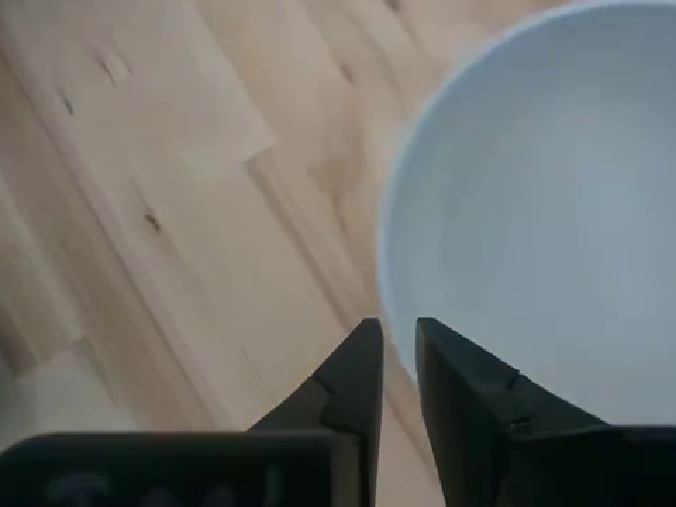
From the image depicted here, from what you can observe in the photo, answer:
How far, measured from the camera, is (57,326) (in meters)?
0.231

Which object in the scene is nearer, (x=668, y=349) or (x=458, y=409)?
(x=458, y=409)

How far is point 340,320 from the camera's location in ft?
0.697

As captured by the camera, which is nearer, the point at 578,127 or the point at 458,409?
the point at 458,409

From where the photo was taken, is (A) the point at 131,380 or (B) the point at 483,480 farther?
(A) the point at 131,380

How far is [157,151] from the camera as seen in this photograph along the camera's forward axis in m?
0.228

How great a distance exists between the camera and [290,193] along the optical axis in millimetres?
218

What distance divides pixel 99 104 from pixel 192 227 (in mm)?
80

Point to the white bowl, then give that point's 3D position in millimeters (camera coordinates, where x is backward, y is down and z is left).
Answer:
(606, 211), at (-194, -18, -117)

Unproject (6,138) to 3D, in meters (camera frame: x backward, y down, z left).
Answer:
(-0.240, -0.059, 0.170)

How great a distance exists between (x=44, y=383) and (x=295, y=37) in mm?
211

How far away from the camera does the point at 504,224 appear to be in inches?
7.86

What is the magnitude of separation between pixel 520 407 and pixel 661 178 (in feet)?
0.584

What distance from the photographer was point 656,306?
0.628 ft

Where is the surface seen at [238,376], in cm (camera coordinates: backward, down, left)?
(-21.7, 5.8, 4.7)

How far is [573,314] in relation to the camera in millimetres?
196

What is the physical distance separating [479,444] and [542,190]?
15.8cm

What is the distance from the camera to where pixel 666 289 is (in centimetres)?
19.1
